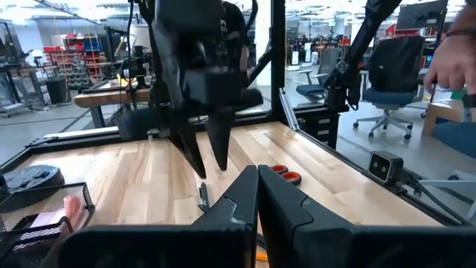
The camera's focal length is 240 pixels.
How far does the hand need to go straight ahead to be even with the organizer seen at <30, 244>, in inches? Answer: Roughly 5.4 inches
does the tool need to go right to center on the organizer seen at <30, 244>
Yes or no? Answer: No
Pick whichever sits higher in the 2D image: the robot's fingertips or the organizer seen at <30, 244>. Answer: The robot's fingertips
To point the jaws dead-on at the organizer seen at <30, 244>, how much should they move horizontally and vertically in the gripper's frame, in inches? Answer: Left by 10.7 inches, down by 6.9 inches
